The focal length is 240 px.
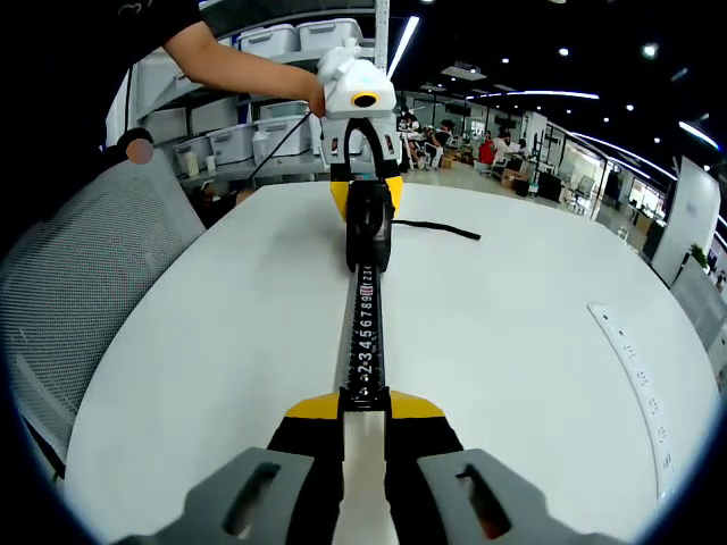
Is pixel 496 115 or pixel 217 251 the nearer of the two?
pixel 217 251

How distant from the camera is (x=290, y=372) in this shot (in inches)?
6.22

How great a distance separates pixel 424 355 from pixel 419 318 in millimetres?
40

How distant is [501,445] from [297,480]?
0.138m

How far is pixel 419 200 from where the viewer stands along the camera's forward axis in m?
0.460

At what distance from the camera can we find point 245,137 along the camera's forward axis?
1095 millimetres

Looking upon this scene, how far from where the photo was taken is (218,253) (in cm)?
28.5

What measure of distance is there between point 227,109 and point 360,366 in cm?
270.7

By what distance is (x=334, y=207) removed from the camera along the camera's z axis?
0.413 metres

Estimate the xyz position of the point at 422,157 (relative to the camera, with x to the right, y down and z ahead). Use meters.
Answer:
(0.988, -2.296, 3.950)

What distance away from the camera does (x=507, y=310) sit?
21.6 centimetres

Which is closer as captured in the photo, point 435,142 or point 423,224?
point 423,224

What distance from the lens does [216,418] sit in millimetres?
120

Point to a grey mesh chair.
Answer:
[80,295]

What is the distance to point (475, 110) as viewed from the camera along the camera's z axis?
4.416 meters

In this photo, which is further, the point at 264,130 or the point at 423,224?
the point at 264,130

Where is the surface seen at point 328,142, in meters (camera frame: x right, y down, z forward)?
(-0.046, -0.159, 0.240)

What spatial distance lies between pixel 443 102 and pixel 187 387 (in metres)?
6.495
